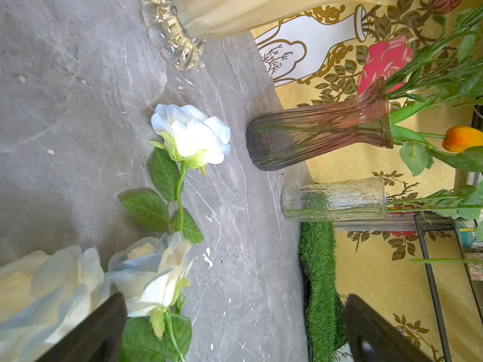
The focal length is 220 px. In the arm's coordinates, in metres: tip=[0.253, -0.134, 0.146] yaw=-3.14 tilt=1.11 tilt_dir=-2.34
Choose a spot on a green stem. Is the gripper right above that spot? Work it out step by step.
Green stem: at (184, 166)
Spot straight below the gripper: (103, 278)
Offset right in the image ≈ 0.077 m
Offset up in the image ≈ 0.098 m
Image right, in the arm's axes = (cos(yaw), sin(yaw)) = (cos(-3.14), sin(-3.14)) = (-1.000, -0.002)
Image up, in the arm's axes = (-sin(yaw), cos(yaw)) = (0.002, -1.000)
Move = offset right × image right + offset up × image up = 0.077 × (-1.000, -0.002) + 0.098 × (0.002, -1.000) = (-0.077, -0.098) m
New position = tip + move = (0.253, -0.134) + (-0.077, -0.098) = (0.176, -0.232) m
Distance to move = √((-0.077)² + (-0.098)²) = 0.125 m
Lined up (within 0.02 m)? 0.125 ≥ 0.02, so no
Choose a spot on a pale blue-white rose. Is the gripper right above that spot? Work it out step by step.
Pale blue-white rose: at (195, 134)
Spot straight below the gripper: (103, 278)
Offset right in the image ≈ 0.059 m
Offset up in the image ≈ 0.118 m
Image right, in the arm's axes = (cos(yaw), sin(yaw)) = (cos(-3.14), sin(-3.14)) = (-1.000, -0.002)
Image up, in the arm's axes = (-sin(yaw), cos(yaw)) = (0.002, -1.000)
Move = offset right × image right + offset up × image up = 0.059 × (-1.000, -0.002) + 0.118 × (0.002, -1.000) = (-0.059, -0.118) m
New position = tip + move = (0.253, -0.134) + (-0.059, -0.118) = (0.194, -0.252) m
Distance to move = √((-0.059)² + (-0.118)²) = 0.132 m
Lined up (within 0.02 m)? 0.132 ≥ 0.02, so no
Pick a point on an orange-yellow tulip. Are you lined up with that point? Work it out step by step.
Orange-yellow tulip: at (464, 137)
Spot straight below the gripper: (103, 278)
Offset right in the image ≈ 0.324 m
Offset up in the image ≈ 0.147 m
Image right, in the arm's axes = (cos(yaw), sin(yaw)) = (cos(-3.14), sin(-3.14)) = (-1.000, -0.002)
Image up, in the arm's axes = (-sin(yaw), cos(yaw)) = (0.002, -1.000)
Move = offset right × image right + offset up × image up = 0.324 × (-1.000, -0.002) + 0.147 × (0.002, -1.000) = (-0.324, -0.148) m
New position = tip + move = (0.253, -0.134) + (-0.324, -0.148) = (-0.071, -0.282) m
Distance to move = √((-0.324)² + (-0.148)²) = 0.356 m
Lined up (within 0.02 m)? 0.356 ≥ 0.02, so no
